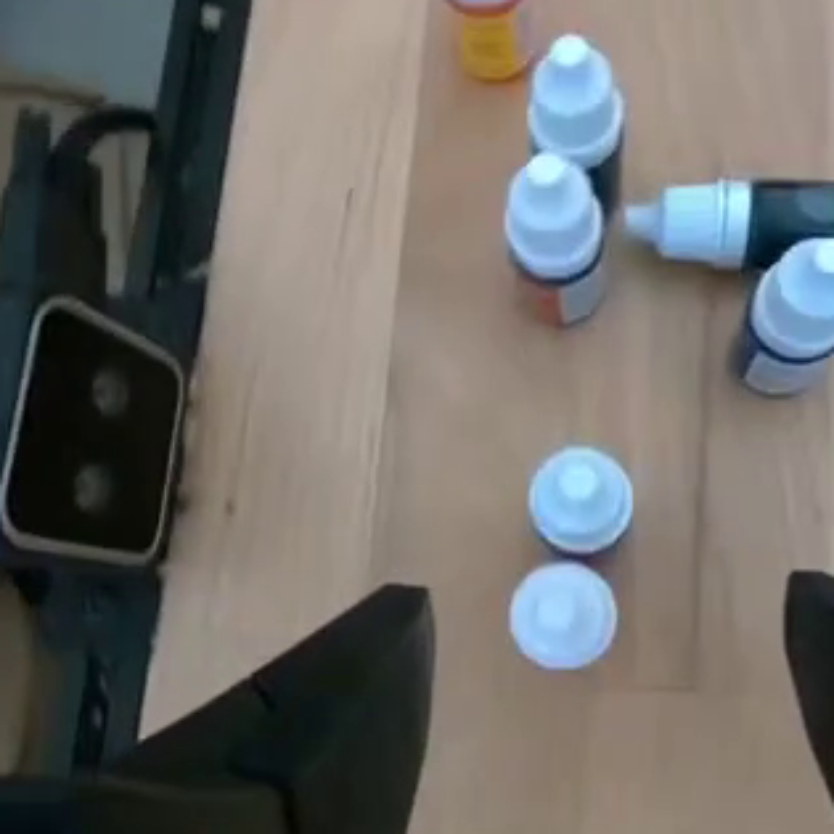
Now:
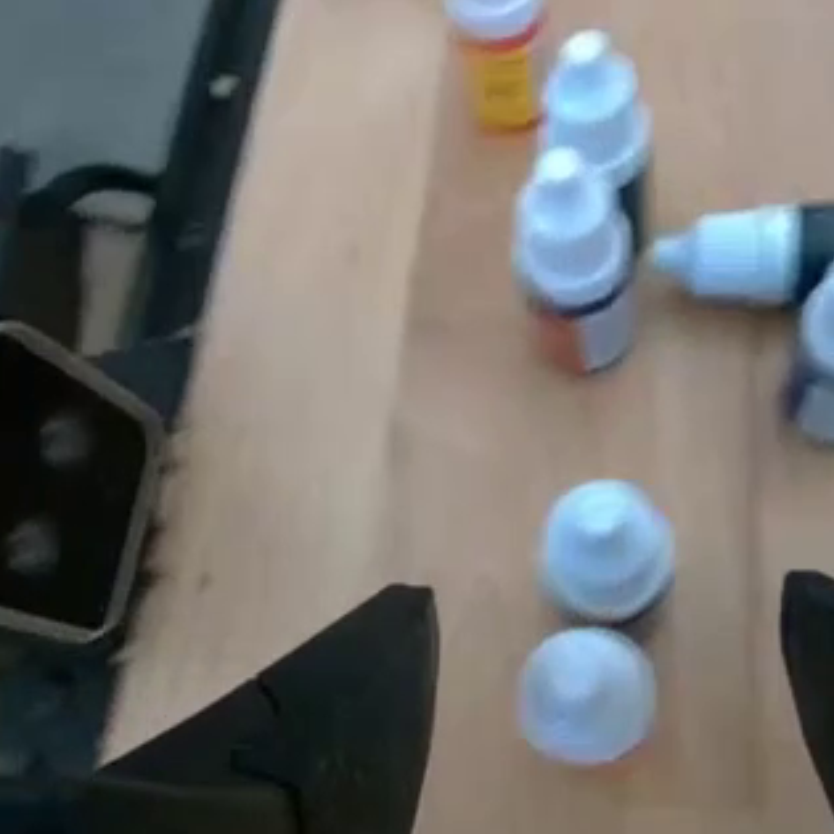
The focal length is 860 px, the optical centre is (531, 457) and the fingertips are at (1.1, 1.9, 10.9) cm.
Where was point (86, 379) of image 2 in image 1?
[126, 341]
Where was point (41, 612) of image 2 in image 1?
[102, 544]
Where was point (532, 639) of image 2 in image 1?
[519, 568]
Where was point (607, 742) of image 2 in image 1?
[582, 654]
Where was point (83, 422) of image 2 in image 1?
[122, 374]
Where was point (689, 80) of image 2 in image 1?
[661, 41]
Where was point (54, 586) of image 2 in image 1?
[110, 520]
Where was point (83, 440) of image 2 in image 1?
[123, 390]
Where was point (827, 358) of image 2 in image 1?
[770, 337]
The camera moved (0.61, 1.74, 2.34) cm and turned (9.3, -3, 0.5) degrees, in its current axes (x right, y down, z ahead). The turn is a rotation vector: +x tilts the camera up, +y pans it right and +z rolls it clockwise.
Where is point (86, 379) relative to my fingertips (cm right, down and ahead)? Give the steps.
In image 1: (126, 341)
Lens distortion: small
Without the rotation = (126, 341) rotated by (-9.3, 3, -0.5) degrees = (182, 486)
Parallax in y = 486 - 379 = 107 px
Pixels from centre = 486 - 457 = 29 px
Depth = (focal length * move down - pixels from centre * move ahead) / parallax = (860 * 1.74 - 29 * 2.34) / 107 = (1496.4 - 67.86) / 107 = 1428.54 / 107 = 13.4 cm
Right of the camera = (x - centre x) * depth / focal length = (86 - 531) * 13.4 / 860 = -6.9 cm
Down from the camera = (y - centre y) * depth / focal length = (379 - 457) * 13.4 / 860 = -1.2 cm
Offset = (right, down, depth) - fingertips = (-6.9, -1.2, 13.4) - (1.1, 1.9, 10.9) = (-8.0, -3.1, 2.5) cm
Would closing now pinch that exact spot? no
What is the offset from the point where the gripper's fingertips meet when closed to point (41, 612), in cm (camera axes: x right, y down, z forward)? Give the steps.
In image 1: (102, 544)
Lens distortion: small
Without the rotation = (102, 544) rotated by (-9.3, 3, -0.5) degrees = (146, 688)
Parallax in x = 146 - 41 = 105 px
Pixels from centre = 146 - 531 = -385 px
Depth = (focal length * move right - pixels from centre * move ahead) / parallax = (860 * 0.61 - (-385) * 2.34) / 105 = (524.6 - (-900.9)) / 105 = 1425.5 / 105 = 13.6 cm
Right of the camera = (x - centre x) * depth / focal length = (41 - 531) * 13.6 / 860 = -7.7 cm
Down from the camera = (y - centre y) * depth / focal length = (612 - 457) * 13.6 / 860 = 2.5 cm
Offset = (right, down, depth) - fingertips = (-7.7, 2.5, 13.6) - (1.1, 1.9, 10.9) = (-8.8, 0.6, 2.7) cm
Would closing now pinch that exact spot? no
